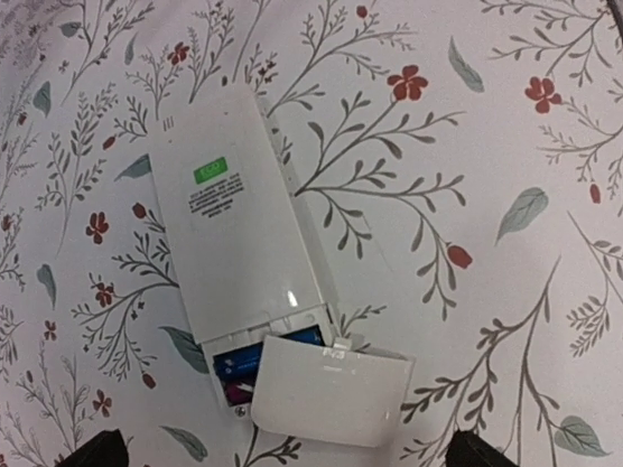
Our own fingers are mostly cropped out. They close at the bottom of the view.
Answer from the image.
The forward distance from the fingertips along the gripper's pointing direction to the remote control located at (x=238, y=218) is 7.7 cm.
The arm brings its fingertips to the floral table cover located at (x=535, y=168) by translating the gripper 10.3 cm to the right, 6.7 cm up and 7.4 cm forward.
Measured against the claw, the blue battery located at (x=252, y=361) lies left.
